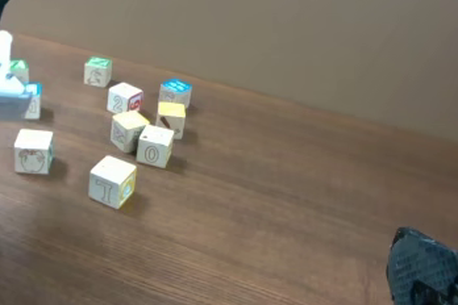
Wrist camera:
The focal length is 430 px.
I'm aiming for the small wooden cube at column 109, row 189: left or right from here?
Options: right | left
left
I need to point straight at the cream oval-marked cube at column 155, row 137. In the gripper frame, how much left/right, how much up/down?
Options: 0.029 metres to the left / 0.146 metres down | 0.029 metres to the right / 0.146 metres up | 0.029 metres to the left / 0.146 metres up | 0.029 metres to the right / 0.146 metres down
0.029 metres to the left / 0.146 metres down
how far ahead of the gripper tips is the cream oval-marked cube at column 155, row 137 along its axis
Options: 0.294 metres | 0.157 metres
0.294 metres
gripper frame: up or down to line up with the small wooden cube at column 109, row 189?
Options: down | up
down
